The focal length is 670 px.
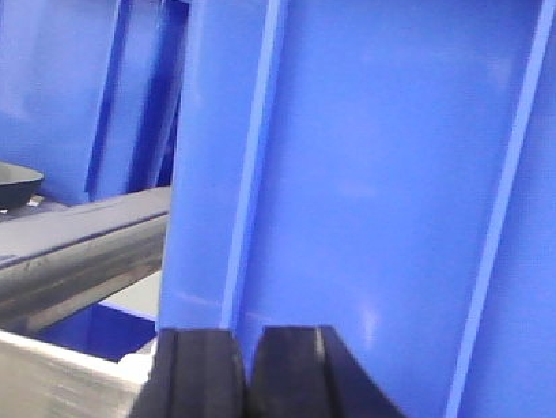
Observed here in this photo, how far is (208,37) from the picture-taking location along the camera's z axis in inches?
7.61

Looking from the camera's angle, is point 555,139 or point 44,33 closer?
point 555,139

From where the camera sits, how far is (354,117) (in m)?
0.190

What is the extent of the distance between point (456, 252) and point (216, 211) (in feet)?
0.227

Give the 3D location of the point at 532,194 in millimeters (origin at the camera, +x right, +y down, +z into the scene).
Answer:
(67, -4, 183)

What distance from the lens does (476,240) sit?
0.189 metres

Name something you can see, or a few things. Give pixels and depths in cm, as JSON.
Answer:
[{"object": "blue bin", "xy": [415, 159], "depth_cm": 18.9}]

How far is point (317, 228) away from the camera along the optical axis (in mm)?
199

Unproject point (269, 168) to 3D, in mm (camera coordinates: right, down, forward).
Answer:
(-2, -12, 198)

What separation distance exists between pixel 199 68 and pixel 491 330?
110 mm

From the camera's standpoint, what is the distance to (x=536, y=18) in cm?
17.5

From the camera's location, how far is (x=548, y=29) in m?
0.170

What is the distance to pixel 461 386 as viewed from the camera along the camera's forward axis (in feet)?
0.635

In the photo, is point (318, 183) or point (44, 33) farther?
point (44, 33)

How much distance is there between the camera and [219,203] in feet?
0.660

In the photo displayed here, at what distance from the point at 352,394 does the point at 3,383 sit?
14.6 cm

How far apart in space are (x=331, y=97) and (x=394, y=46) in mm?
22

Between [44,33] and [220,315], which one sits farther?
[44,33]
